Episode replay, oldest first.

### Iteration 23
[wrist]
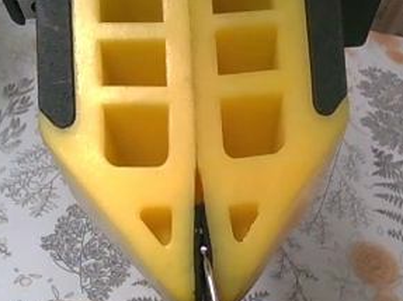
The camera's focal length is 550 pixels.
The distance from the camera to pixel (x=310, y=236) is 40.7 cm.
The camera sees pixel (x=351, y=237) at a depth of 41.7 cm.
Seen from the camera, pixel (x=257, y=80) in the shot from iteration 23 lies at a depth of 8.9 cm.

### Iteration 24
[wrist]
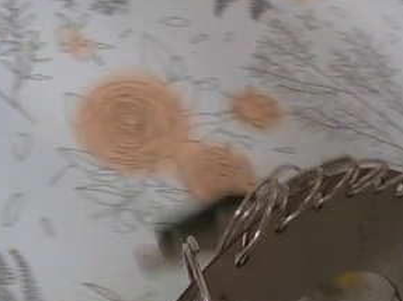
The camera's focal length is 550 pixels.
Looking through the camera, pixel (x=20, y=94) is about 21.6 cm away.
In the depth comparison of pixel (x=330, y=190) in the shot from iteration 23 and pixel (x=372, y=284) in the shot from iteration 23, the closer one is pixel (x=372, y=284) in the shot from iteration 23.
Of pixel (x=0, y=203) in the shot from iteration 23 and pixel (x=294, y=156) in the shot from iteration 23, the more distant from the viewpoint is pixel (x=0, y=203) in the shot from iteration 23.

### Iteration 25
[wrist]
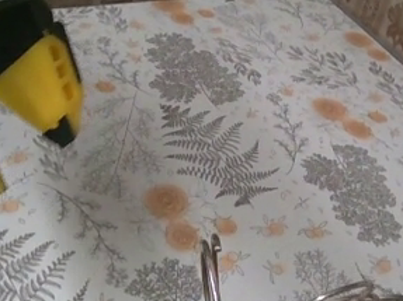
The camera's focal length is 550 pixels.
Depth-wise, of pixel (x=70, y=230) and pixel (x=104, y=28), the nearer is pixel (x=70, y=230).

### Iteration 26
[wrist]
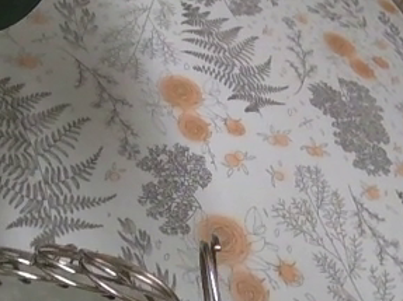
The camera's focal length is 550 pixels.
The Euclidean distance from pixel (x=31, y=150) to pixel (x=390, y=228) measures 30.1 cm.

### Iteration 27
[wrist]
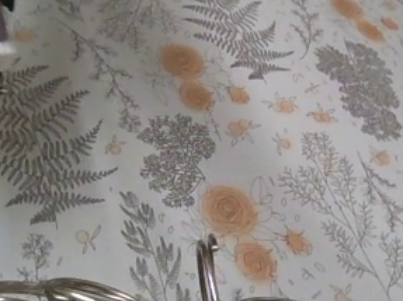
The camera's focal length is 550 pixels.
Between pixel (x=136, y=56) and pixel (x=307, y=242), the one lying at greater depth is pixel (x=136, y=56).

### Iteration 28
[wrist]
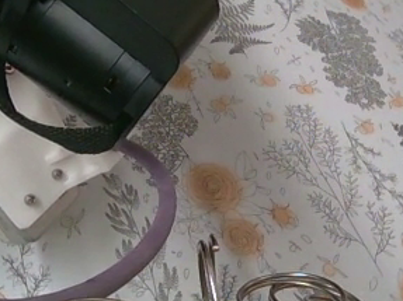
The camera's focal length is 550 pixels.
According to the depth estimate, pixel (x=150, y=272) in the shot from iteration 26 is 36.6 cm from the camera.
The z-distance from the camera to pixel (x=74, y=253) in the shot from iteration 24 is 19.6 cm.
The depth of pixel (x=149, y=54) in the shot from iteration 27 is 46.3 cm.
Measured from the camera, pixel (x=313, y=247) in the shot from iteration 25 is 46.8 cm away.
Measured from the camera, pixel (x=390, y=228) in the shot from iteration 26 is 46.8 cm away.
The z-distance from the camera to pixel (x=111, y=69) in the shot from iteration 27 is 44.0 cm.
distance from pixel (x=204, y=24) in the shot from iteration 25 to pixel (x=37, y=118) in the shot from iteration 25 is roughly 44.2 cm
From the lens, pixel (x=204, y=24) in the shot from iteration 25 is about 72.8 cm away.
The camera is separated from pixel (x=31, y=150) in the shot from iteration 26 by 39.5 cm.
